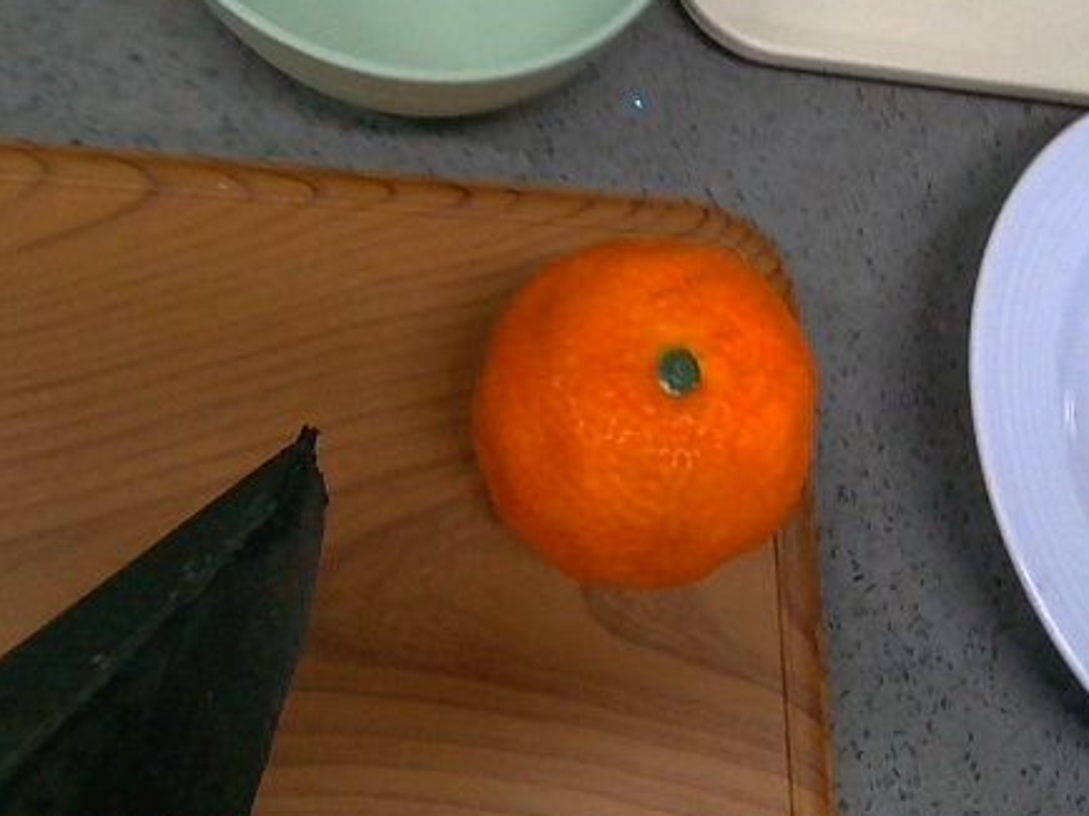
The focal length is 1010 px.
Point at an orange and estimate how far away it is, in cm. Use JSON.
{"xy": [646, 415], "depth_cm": 18.2}
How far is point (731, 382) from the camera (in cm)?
18.7
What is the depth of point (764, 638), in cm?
24.2
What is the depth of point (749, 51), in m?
0.30
